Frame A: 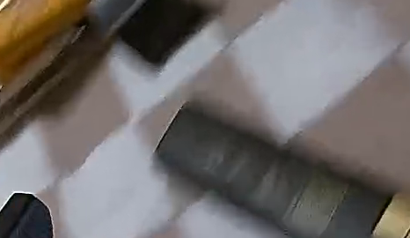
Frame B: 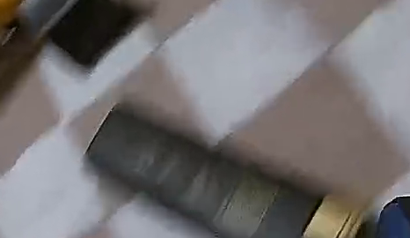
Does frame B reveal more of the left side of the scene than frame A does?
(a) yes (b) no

(b)

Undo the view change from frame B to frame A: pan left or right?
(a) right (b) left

(a)

